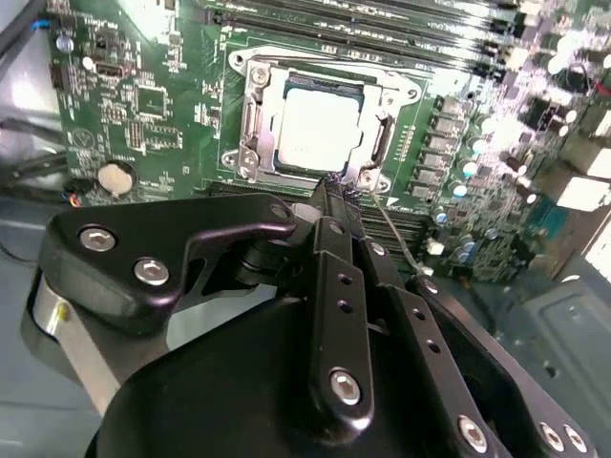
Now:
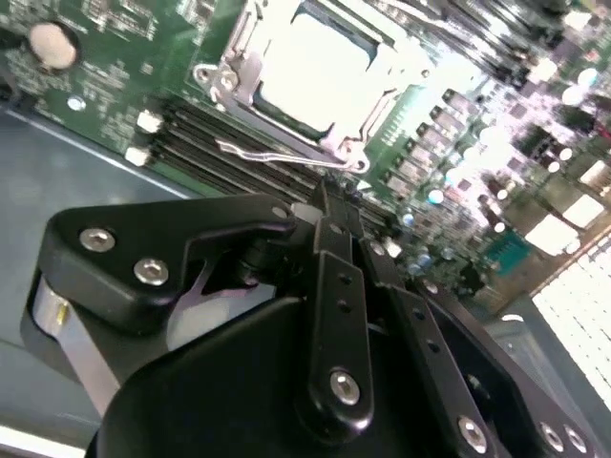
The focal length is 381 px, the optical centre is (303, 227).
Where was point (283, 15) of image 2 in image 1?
[276, 95]
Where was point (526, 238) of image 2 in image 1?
[558, 203]
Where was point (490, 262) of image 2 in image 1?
[536, 230]
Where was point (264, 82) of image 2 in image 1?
[279, 149]
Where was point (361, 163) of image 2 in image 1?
[383, 183]
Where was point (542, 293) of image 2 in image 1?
[593, 249]
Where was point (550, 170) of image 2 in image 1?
[561, 135]
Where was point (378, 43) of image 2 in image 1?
[362, 85]
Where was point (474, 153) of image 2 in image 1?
[482, 143]
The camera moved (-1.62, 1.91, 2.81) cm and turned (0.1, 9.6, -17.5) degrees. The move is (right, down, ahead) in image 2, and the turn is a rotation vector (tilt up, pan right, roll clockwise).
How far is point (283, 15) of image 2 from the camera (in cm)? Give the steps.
In image 1: (276, 95)
Lens distortion: small
Corrected for the turn = (276, 95) rotated by (-0.1, -9.6, 17.5) degrees = (254, 82)
Disparity in y = 82 - 15 = 67 px
Pixels from centre = 82 - 227 = -145 px
Depth = (focal length * move down - pixels from centre * move ahead) / disparity = (381 * 1.91 - (-145) * 2.81) / 67 = (727.71 - (-407.45)) / 67 = 1135.16 / 67 = 16.9 cm
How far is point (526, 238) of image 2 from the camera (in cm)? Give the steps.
In image 1: (558, 203)
Lens distortion: small
Corrected for the turn = (558, 203) rotated by (-0.1, -9.6, 17.5) degrees = (471, 268)
Disparity in x = 471 - 526 = -55 px
Pixels from centre = 471 - 303 = 168 px
Depth = (focal length * move right - pixels from centre * move ahead) / disparity = (381 * (-1.62) - 168 * 2.81) / (-55) = (-617.22 - 472.08) / (-55) = -1089.3 / (-55) = 19.8 cm
